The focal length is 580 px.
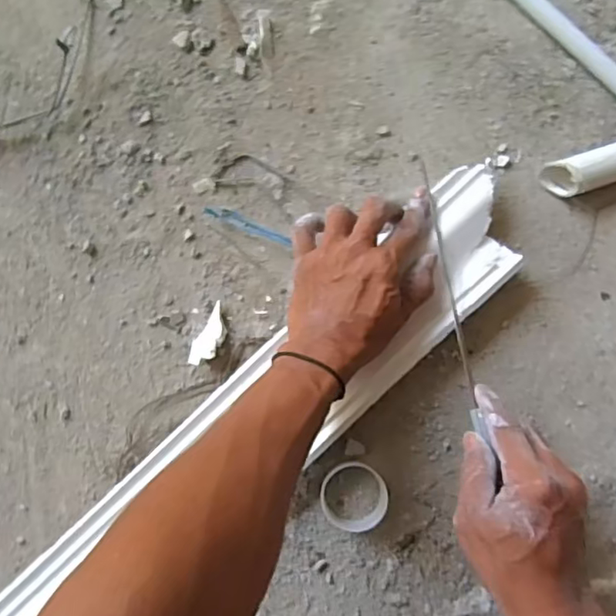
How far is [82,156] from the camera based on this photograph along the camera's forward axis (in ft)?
1.76

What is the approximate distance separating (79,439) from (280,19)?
1.404 ft

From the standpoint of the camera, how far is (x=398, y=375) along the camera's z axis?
49.3 centimetres

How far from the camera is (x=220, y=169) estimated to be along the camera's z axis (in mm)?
532

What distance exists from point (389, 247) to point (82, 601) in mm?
321

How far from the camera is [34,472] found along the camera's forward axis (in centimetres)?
51.1

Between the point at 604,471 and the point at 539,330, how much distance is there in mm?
129

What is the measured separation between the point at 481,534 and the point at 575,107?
378mm

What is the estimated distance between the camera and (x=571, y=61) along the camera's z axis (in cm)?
53.9

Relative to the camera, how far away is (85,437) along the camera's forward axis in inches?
20.25

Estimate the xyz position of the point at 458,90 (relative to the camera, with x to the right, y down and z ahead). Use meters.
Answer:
(0.132, -0.197, 0.538)

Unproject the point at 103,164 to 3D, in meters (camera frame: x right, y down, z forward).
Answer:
(-0.194, -0.134, 0.532)

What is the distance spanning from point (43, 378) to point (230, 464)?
295mm

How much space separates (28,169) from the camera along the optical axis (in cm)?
53.5

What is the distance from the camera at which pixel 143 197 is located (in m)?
0.53

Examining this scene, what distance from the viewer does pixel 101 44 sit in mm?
545

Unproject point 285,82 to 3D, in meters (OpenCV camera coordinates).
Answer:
(-0.024, -0.209, 0.540)

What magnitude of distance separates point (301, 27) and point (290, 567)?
488 millimetres
